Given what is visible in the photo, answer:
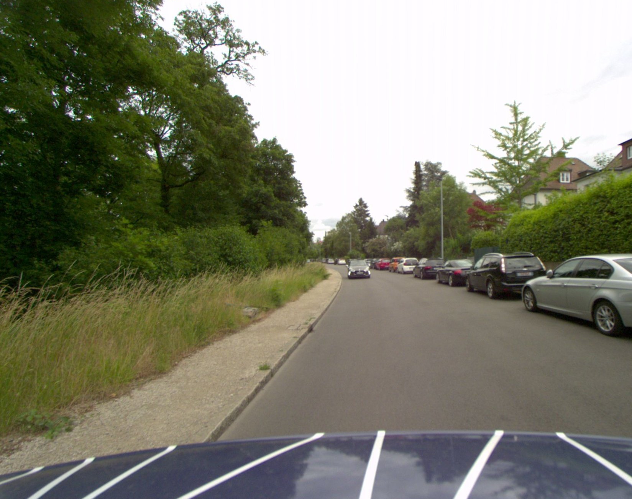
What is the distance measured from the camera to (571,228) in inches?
443

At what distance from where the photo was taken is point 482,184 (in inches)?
1123

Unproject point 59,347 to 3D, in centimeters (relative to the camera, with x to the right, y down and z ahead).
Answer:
(-302, 121, 491)

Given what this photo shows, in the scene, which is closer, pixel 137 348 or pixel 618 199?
pixel 137 348

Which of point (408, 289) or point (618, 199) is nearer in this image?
point (618, 199)

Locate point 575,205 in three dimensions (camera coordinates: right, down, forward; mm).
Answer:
(9568, -1622, 11326)

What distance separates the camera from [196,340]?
6.28 metres

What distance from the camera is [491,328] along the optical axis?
23.2 ft

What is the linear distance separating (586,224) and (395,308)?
7092 mm

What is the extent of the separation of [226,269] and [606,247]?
39.9 ft

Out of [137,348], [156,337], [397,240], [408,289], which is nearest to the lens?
[137,348]

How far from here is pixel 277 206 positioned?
87.8ft

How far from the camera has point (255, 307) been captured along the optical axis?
31.6 feet

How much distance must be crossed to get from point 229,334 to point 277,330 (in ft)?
3.95

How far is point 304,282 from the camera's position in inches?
621

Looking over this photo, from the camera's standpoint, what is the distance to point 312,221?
47.7 meters

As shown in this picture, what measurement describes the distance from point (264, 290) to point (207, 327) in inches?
195

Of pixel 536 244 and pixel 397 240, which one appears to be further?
pixel 397 240

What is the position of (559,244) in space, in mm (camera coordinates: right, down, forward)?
(9465, -222, 12040)

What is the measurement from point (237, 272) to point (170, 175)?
284 inches

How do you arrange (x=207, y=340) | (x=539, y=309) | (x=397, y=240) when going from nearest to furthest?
1. (x=207, y=340)
2. (x=539, y=309)
3. (x=397, y=240)

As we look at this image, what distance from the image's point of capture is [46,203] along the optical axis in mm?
10018

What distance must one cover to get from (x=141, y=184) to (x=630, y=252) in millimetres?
13812
